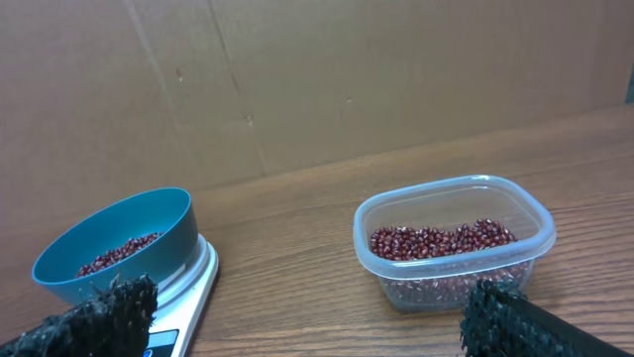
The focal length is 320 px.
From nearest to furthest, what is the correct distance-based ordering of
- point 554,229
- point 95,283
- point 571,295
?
point 554,229 < point 571,295 < point 95,283

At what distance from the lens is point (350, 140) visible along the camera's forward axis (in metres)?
0.615

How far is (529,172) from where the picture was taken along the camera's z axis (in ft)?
1.456

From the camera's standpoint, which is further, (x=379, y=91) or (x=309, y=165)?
(x=309, y=165)

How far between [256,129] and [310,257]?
1.016 ft

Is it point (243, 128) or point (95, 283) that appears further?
point (243, 128)

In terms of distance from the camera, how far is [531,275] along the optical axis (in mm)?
295

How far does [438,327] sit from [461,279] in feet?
0.177

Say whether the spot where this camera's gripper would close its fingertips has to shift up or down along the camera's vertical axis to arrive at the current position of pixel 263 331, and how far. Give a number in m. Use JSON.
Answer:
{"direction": "down", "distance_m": 0.116}

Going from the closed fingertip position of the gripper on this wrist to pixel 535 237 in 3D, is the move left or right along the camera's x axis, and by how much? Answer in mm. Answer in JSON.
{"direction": "right", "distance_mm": 165}

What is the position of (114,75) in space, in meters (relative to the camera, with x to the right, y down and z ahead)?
(-0.368, -0.186, 0.586)

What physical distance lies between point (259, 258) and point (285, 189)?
0.179 m

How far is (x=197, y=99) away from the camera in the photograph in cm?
59.8

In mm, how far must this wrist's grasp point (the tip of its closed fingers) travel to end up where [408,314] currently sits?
232

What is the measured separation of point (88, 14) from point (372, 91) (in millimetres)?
507

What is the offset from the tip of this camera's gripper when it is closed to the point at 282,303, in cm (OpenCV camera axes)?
(-3.3, 9.9, 24.5)

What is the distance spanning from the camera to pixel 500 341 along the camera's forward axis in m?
0.081

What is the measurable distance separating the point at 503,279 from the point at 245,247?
1.033 feet

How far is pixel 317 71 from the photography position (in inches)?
22.25

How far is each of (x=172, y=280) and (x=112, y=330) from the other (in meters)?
0.295

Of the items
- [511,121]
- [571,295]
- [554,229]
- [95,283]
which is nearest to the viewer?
[554,229]

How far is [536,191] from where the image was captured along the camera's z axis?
401mm

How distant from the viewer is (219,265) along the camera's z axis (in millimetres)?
427

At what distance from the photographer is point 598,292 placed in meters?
0.266

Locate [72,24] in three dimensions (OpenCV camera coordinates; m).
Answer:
(-0.418, -0.264, 0.551)

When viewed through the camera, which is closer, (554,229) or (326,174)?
(554,229)

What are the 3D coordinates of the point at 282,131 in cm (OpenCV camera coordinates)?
(-6.0, -8.7, 61.5)
